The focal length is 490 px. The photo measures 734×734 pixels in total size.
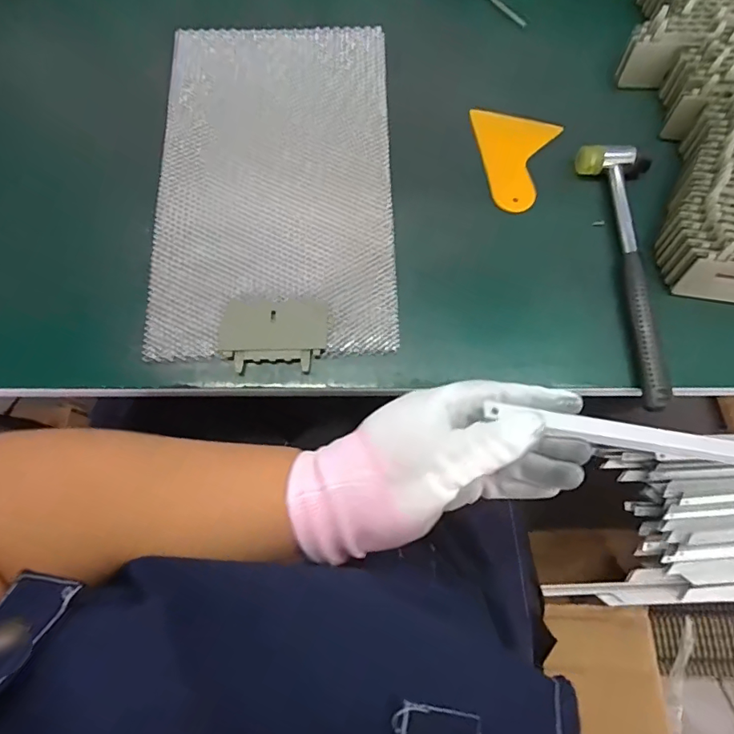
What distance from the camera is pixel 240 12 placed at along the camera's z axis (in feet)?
1.80

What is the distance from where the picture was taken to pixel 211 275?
413mm

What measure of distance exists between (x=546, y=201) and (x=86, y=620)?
1.445 ft

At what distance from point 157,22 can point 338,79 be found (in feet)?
0.90

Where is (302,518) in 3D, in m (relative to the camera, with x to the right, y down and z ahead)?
(-0.032, 0.075, 0.240)

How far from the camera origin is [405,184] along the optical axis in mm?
432

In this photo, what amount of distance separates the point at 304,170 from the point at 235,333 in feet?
0.55

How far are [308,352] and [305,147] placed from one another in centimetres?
20.4

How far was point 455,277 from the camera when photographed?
417mm

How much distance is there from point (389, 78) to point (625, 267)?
27.9 cm

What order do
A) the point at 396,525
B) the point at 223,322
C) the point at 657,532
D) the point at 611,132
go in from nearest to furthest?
1. the point at 396,525
2. the point at 223,322
3. the point at 611,132
4. the point at 657,532

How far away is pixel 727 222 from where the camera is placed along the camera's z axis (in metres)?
0.37

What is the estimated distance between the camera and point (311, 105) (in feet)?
1.53

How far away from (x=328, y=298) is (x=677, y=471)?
39.9 centimetres

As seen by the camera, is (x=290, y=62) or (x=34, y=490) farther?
(x=290, y=62)

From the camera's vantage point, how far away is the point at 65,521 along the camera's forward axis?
0.821 ft

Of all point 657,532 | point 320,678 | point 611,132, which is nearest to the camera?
point 320,678

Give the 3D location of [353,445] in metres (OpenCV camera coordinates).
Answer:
(-0.007, 0.041, 0.250)

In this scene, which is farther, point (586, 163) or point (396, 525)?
point (586, 163)

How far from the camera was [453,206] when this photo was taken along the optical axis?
0.43 meters

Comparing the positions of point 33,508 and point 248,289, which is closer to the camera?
point 33,508

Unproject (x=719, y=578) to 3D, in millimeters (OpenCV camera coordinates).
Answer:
(346, 208, 478)

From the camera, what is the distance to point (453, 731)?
0.532 ft
